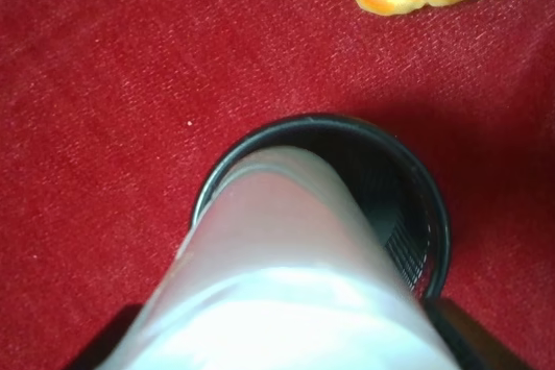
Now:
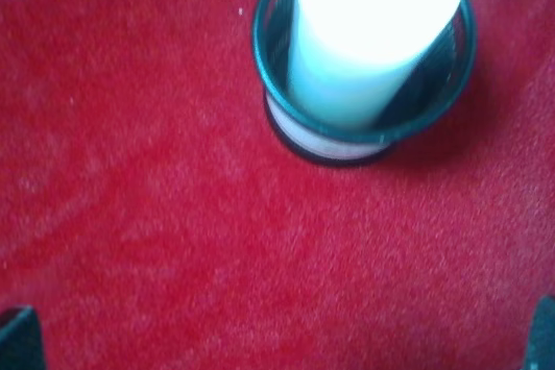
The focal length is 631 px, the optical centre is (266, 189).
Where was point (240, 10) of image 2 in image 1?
[189, 124]
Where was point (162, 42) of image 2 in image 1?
[113, 175]
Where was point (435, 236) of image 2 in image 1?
hidden
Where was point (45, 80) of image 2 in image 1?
[3, 240]
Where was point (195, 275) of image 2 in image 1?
out of view
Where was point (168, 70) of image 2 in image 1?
[127, 205]
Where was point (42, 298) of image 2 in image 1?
out of view
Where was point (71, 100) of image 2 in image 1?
[35, 256]
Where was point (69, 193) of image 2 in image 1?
[59, 349]
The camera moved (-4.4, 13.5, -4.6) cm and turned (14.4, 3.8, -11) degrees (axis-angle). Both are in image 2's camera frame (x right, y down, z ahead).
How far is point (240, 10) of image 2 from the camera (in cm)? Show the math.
Match in image 1: (189, 124)
Lens distortion: small
Corrected for the turn = (189, 124) rotated by (-14.4, -3.8, 11) degrees = (145, 265)
Disparity in y = 265 - 10 = 255 px
Pixels from centre = 265 - 189 = 76 px
Depth = (focal length × move down - pixels from centre × move ahead) / disparity = (631 × 13.5 - 76 × (-4.6)) / 255 = (8518.5 - (-349.6)) / 255 = 8868.1 / 255 = 34.8 cm
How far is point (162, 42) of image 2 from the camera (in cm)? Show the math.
Match in image 1: (113, 175)
Lens distortion: small
Corrected for the turn = (113, 175) rotated by (-14.4, -3.8, 11) degrees = (54, 302)
Disparity in y = 302 - 42 = 260 px
Pixels from centre = 302 - 189 = 113 px
Depth = (focal length × move down - pixels from centre × move ahead) / disparity = (631 × 13.5 - 113 × (-4.6)) / 260 = (8518.5 - (-519.8)) / 260 = 9038.3 / 260 = 34.8 cm
